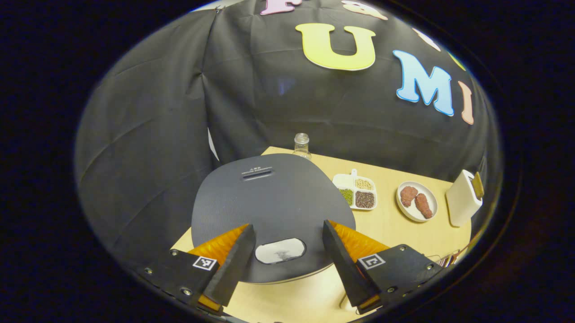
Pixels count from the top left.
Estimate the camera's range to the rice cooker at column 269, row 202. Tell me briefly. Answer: About 204 millimeters from the camera.
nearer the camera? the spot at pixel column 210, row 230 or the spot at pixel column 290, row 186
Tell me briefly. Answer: The spot at pixel column 210, row 230 is closer.
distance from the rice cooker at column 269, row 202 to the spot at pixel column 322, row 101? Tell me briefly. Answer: About 521 millimeters.
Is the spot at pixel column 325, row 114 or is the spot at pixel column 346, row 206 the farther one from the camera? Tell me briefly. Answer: The spot at pixel column 325, row 114 is further away.
